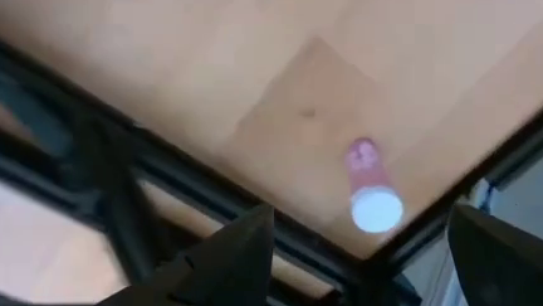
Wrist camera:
Between the point at (309, 4) and the point at (453, 169), the greater distance from the camera belongs to the point at (453, 169).
Relative to the camera, the point at (47, 85) sits at a depth of 236 mm.
As the crow flies, the point at (453, 169) to the point at (1, 129) is 291 mm.
